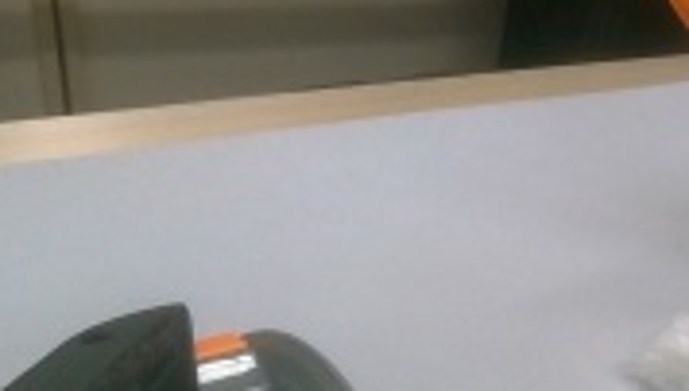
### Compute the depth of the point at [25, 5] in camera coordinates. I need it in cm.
143 cm.

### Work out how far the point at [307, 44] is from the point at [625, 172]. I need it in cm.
132 cm.

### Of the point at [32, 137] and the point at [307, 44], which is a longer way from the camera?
The point at [307, 44].

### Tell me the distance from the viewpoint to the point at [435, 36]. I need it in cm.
184 cm.

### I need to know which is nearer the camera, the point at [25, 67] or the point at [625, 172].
The point at [625, 172].

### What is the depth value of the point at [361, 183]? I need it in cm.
40 cm.

